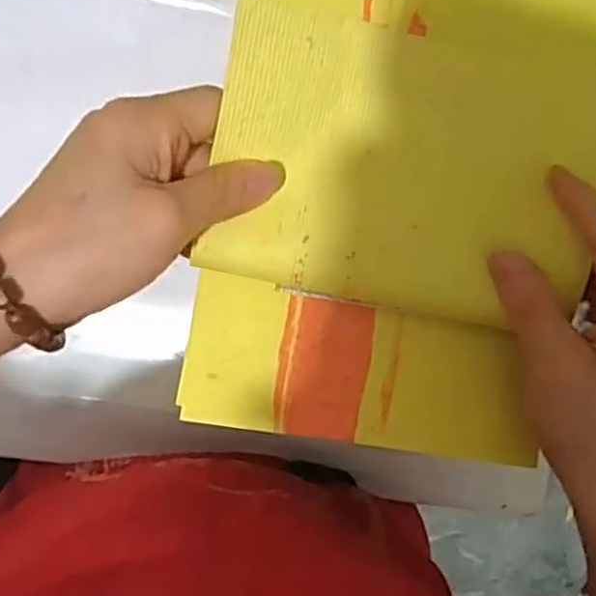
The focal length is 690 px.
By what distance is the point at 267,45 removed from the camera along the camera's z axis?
26.1 cm

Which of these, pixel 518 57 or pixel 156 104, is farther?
pixel 518 57

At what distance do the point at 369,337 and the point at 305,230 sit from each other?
0.186 feet

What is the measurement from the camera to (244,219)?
0.28 metres

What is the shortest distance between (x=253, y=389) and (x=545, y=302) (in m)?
0.12

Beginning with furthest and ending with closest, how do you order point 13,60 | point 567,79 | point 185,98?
1. point 13,60
2. point 567,79
3. point 185,98

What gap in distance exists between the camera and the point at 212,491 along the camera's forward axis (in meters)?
0.32

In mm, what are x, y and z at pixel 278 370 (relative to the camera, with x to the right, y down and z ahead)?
(-8, 31, 297)

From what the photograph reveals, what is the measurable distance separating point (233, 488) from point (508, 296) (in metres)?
0.16

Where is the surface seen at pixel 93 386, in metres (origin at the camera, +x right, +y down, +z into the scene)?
(-0.127, 0.056, 0.449)

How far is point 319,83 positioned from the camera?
271mm

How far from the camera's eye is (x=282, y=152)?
10.93 inches

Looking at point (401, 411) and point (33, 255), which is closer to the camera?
point (33, 255)

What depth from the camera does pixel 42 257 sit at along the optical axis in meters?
0.23

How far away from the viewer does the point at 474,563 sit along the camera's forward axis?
1.40 m

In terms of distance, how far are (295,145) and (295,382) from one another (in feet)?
0.32

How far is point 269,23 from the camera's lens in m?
0.26

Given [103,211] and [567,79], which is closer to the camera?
[103,211]

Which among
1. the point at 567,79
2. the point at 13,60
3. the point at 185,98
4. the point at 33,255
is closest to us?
the point at 33,255

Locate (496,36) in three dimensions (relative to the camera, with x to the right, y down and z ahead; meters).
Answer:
(0.085, -0.113, 0.294)

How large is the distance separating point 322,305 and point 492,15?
0.475 feet

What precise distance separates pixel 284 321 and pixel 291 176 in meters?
0.06

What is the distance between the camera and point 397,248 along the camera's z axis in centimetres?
28.1
